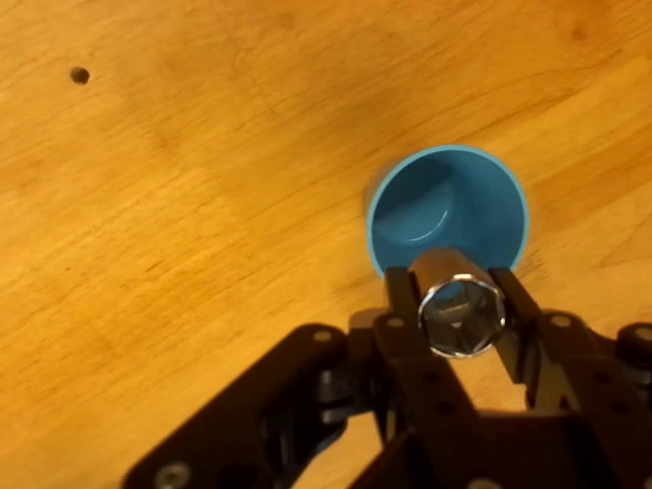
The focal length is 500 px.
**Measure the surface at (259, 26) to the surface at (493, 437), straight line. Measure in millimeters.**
Approx. 256 mm.

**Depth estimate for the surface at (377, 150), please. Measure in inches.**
Approx. 11.6 in.

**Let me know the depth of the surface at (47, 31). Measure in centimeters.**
Approx. 27.3 cm.

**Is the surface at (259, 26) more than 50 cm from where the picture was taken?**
No.

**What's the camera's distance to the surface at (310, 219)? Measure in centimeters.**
Approx. 30.3 cm.

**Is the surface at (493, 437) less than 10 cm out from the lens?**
Yes.

